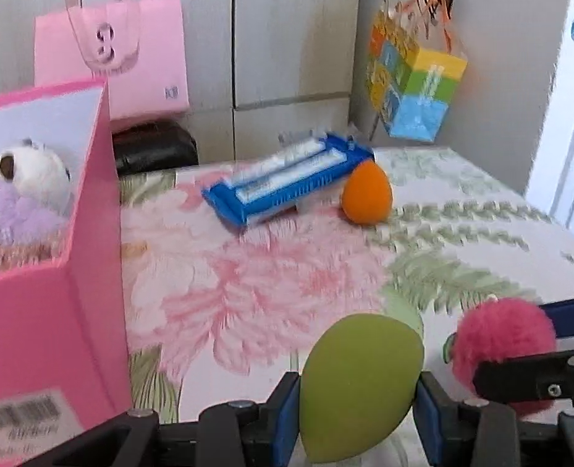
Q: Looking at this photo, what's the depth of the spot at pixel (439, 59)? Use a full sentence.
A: From the viewpoint of this photo, the spot at pixel (439, 59) is 30.6 inches away.
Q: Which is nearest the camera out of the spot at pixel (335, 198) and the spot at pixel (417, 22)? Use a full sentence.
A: The spot at pixel (335, 198) and the spot at pixel (417, 22) differ in depth, and the closer of them is the spot at pixel (335, 198).
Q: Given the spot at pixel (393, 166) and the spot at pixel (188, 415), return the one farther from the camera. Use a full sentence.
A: Of the pair the spot at pixel (393, 166) and the spot at pixel (188, 415), the one farther out is the spot at pixel (393, 166).
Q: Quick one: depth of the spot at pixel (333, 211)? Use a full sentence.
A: From the look of it, the spot at pixel (333, 211) is 15.2 inches from the camera.
